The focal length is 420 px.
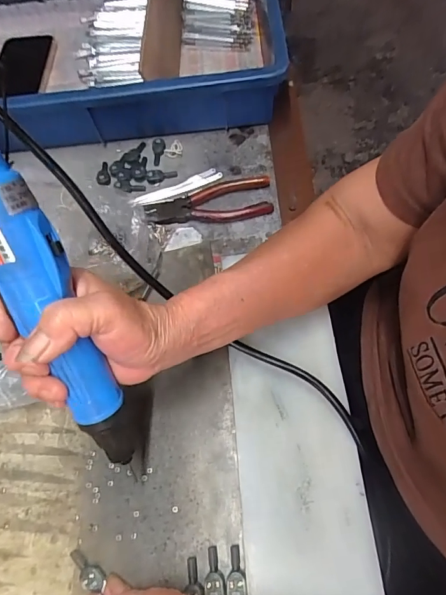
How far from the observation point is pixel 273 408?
34.1cm

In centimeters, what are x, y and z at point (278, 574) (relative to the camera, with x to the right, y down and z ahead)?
(3.9, 19.2, 28.3)

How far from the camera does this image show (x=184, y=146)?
1.607 feet

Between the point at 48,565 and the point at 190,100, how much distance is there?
44.1cm

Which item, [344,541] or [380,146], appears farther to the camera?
[380,146]

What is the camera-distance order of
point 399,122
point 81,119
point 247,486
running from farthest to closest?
point 399,122
point 81,119
point 247,486

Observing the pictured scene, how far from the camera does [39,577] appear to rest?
0.312 meters

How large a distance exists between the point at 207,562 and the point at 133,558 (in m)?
0.057

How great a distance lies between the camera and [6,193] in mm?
208

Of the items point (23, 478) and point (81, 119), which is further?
point (81, 119)

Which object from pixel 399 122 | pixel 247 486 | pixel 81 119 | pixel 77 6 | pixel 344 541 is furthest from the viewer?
pixel 399 122

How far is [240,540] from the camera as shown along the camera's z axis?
30.7cm

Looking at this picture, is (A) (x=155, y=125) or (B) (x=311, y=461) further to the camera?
(A) (x=155, y=125)

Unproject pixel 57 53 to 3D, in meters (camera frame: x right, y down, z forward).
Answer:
(-0.224, -0.331, 0.580)

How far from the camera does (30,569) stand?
31.5cm

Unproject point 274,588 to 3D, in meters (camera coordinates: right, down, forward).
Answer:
(0.035, 0.199, 0.279)

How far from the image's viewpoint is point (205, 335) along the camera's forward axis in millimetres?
292

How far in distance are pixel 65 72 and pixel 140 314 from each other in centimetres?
44.6

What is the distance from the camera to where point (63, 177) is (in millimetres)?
281

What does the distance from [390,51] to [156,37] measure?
109.1 centimetres

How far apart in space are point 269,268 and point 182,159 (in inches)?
9.45

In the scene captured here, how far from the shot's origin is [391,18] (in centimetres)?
137.3

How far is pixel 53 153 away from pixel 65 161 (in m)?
0.027
